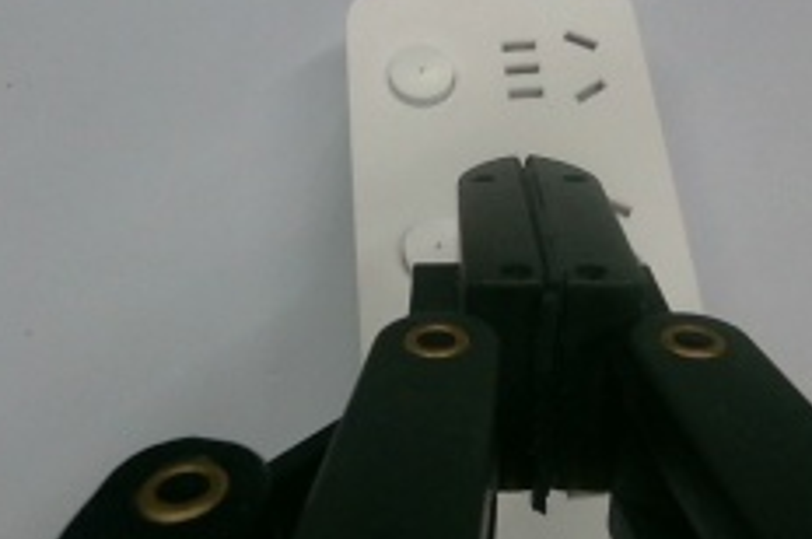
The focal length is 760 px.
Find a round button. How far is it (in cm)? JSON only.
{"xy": [421, 71], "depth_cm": 17.4}
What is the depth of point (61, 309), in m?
0.183
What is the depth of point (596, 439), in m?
0.088
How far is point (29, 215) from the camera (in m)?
0.194
